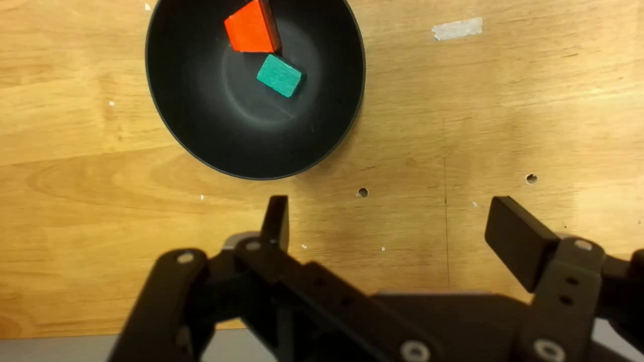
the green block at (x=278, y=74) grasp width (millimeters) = 33
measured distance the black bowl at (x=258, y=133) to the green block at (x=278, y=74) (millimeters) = 65
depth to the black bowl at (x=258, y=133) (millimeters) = 347
